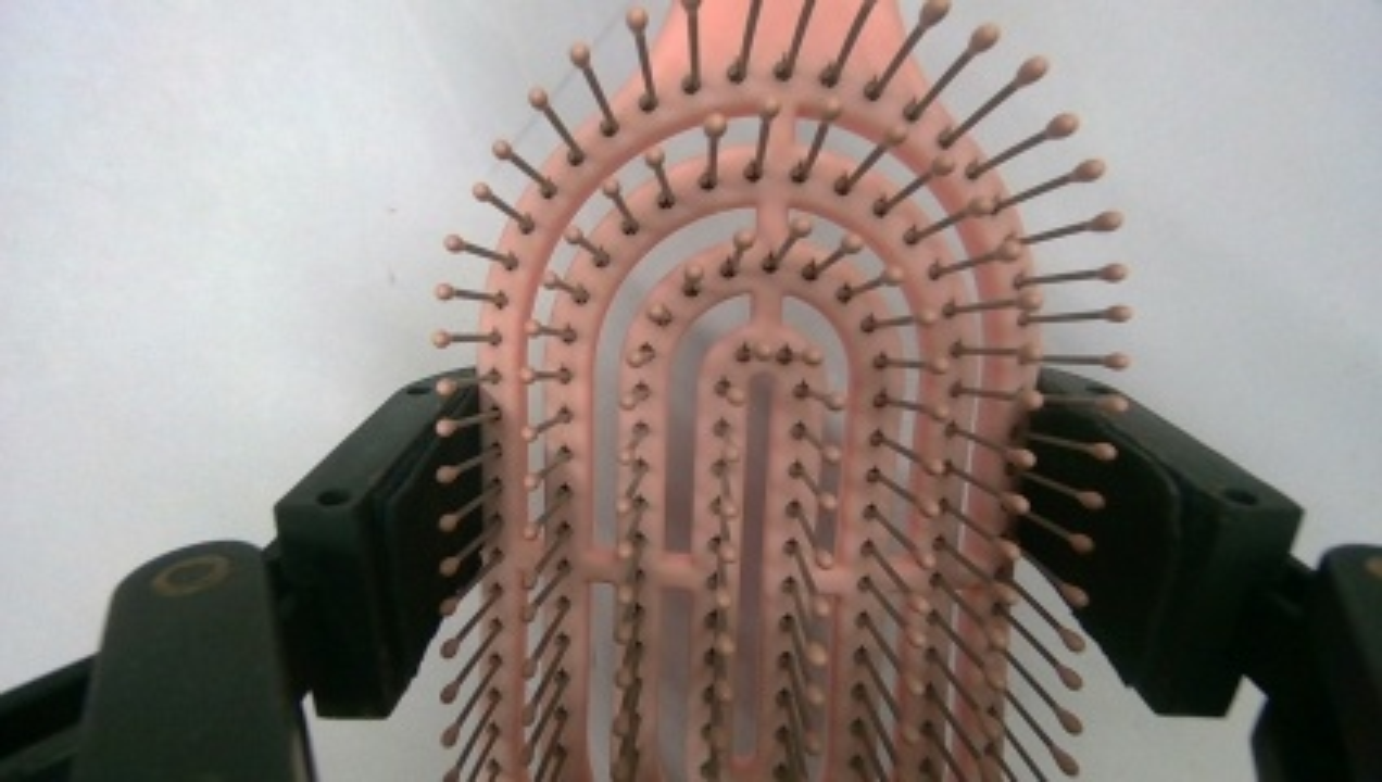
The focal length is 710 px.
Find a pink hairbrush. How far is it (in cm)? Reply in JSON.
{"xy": [790, 591], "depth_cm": 8.5}
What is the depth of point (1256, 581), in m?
0.064
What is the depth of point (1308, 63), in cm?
14.2
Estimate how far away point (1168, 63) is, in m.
0.142
